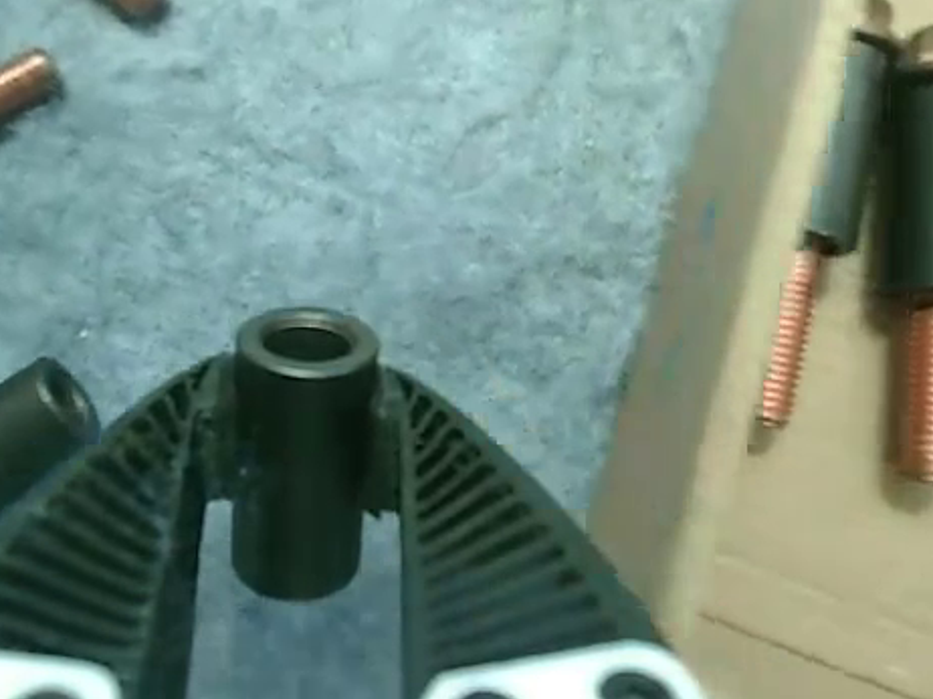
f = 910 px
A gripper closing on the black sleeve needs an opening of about 2 centimetres.
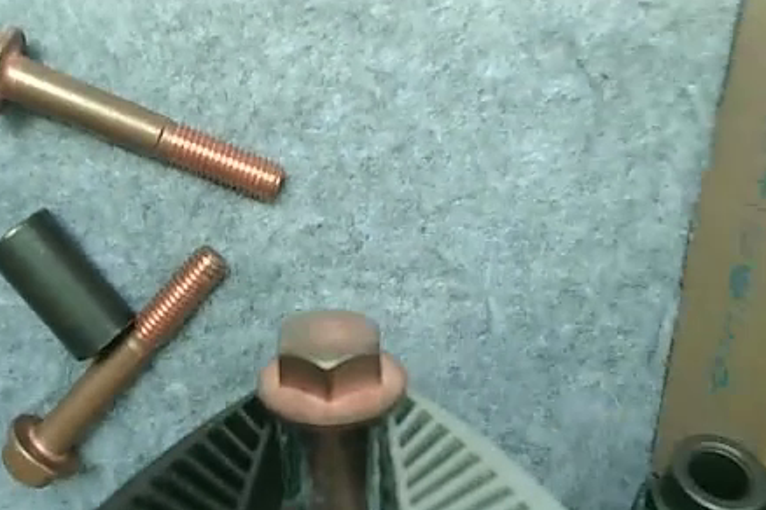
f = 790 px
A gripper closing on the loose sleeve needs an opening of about 2 centimetres.
